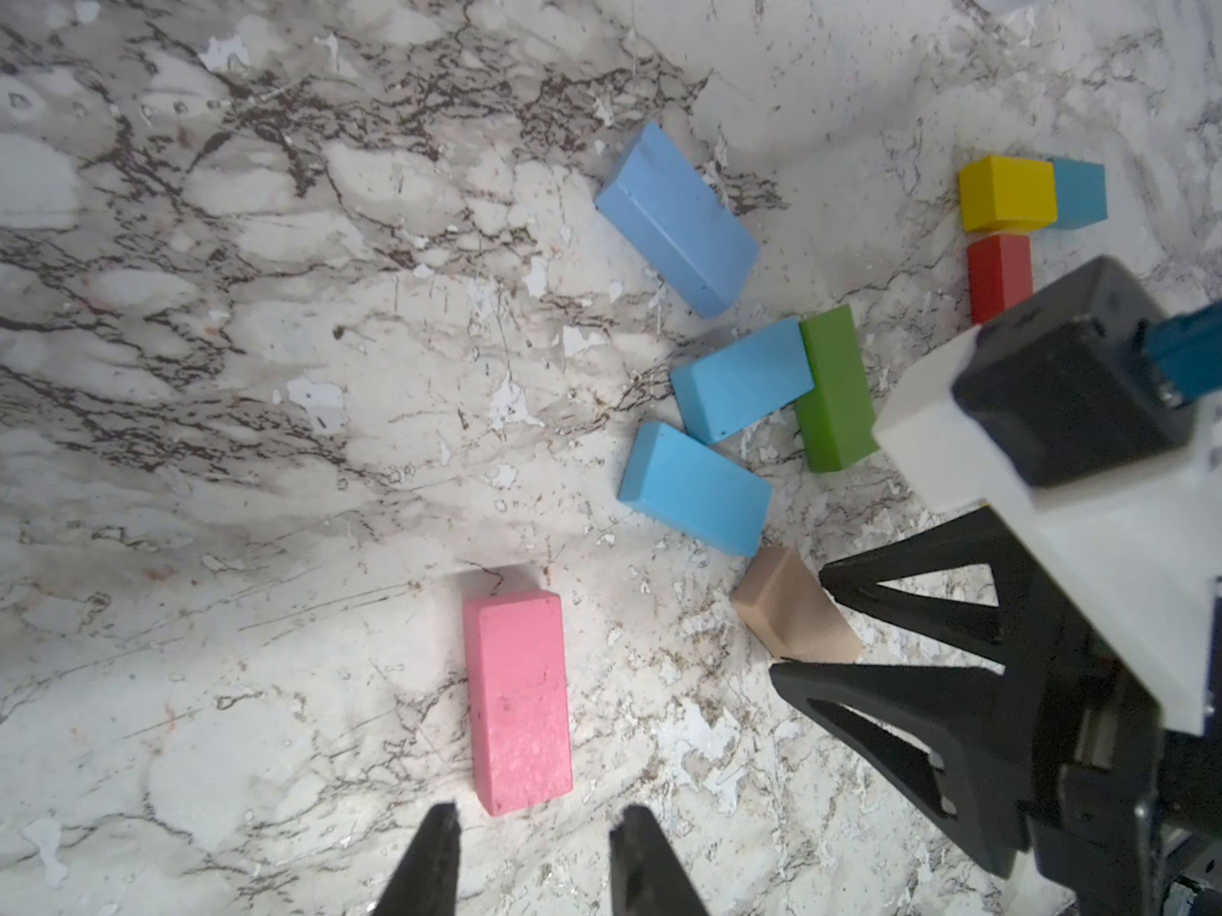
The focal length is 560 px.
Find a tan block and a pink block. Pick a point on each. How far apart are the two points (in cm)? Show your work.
Tan block: at (785, 607), depth ≈ 22.0 cm
Pink block: at (519, 702), depth ≈ 17.2 cm
Gap across the image ≈ 10.5 cm
Depth gap = 22.0 - 17.2 = 4.8 cm
Straight-line distance = √(gap across the image² + depth gap²) = √(10.5² + 4.8²) = 11.5 cm
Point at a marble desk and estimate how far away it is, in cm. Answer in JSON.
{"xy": [73, 415], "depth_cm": 13.9}
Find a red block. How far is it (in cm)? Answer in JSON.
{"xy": [996, 276], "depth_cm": 28.3}
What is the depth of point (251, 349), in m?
0.156
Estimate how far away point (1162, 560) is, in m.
0.103
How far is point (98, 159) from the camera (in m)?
0.141
